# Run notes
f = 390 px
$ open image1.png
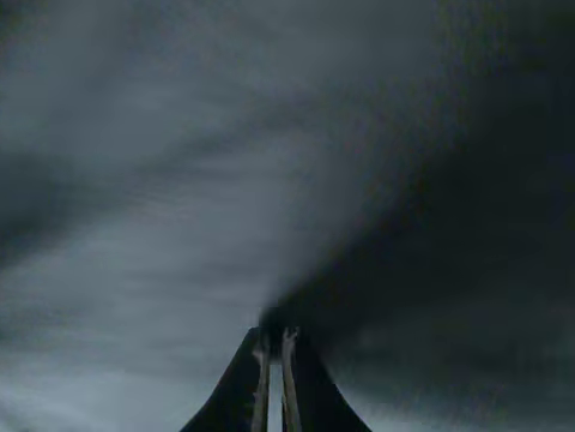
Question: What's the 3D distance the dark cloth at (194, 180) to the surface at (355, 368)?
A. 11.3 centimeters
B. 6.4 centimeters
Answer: B

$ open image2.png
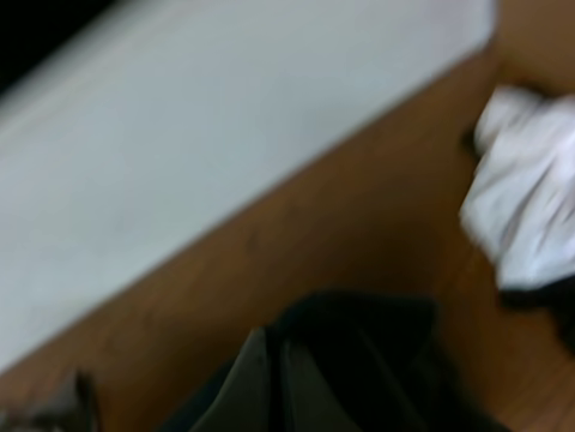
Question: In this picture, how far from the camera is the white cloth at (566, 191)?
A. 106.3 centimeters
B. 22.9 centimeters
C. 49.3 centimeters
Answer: C

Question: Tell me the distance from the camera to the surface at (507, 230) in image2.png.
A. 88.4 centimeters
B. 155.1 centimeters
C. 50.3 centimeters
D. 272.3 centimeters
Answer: C

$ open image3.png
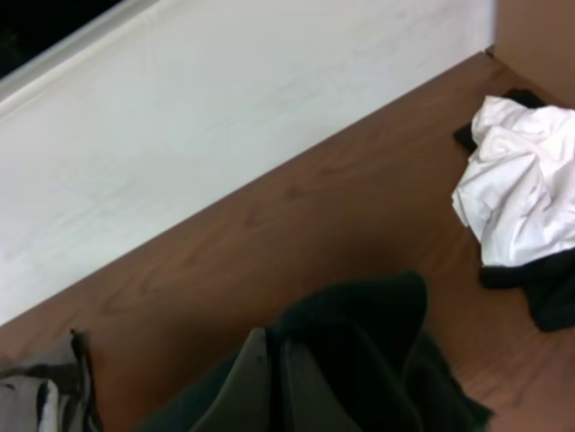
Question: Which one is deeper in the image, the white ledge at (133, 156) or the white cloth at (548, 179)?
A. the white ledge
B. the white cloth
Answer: A

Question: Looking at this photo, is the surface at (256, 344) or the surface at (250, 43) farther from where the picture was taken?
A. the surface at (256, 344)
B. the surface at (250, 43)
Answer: B

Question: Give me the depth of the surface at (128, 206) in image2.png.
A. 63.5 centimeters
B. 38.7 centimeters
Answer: A

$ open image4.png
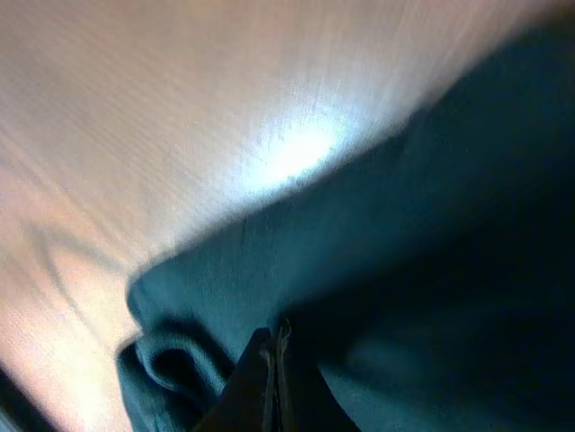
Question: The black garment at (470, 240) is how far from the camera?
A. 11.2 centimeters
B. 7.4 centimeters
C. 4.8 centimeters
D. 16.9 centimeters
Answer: A

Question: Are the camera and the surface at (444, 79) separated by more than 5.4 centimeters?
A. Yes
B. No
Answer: A

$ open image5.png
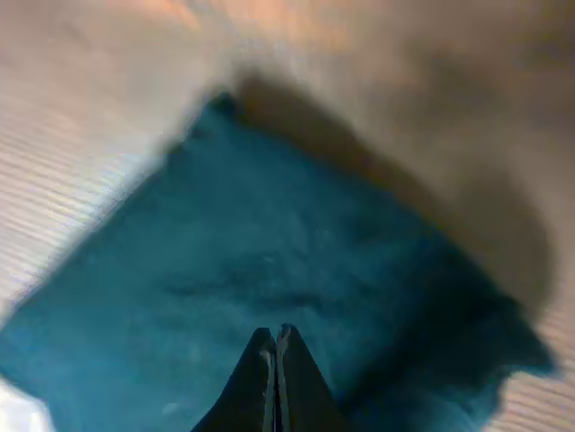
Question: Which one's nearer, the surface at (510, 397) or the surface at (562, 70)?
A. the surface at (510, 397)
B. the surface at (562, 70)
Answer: B

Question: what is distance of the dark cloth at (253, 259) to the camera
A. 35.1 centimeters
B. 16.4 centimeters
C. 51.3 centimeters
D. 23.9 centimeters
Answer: B

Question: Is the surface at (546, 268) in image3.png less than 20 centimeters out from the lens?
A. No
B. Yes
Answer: A

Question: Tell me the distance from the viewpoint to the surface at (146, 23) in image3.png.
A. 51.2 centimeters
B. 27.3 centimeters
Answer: A

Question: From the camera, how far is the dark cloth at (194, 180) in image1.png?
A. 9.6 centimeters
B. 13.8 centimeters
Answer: A

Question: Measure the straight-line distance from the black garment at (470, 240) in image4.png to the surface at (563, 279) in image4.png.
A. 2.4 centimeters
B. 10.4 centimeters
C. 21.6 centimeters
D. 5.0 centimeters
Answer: A

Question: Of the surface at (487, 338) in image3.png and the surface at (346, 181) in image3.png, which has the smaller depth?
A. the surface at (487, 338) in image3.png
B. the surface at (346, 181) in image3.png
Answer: A

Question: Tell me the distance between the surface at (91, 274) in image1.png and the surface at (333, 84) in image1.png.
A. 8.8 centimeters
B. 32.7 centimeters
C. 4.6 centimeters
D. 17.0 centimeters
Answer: A

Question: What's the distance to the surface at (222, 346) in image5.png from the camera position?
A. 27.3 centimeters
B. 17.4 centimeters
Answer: B

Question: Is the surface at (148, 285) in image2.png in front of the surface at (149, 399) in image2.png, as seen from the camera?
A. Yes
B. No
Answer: B

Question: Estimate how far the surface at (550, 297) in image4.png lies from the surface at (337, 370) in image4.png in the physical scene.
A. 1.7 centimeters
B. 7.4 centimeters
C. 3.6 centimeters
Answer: B

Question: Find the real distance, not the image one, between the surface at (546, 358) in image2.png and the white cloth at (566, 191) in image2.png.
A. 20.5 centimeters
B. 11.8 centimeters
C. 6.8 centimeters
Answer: A

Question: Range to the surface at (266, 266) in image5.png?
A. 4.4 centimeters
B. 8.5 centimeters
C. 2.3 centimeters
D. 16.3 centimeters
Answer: D

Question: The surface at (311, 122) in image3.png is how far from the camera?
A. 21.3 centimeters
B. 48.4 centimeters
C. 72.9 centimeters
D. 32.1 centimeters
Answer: C

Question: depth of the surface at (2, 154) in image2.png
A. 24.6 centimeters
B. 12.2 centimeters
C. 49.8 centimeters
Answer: C

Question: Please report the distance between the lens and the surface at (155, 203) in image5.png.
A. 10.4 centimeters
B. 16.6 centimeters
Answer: B

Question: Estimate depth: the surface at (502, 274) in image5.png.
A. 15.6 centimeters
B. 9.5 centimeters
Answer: A

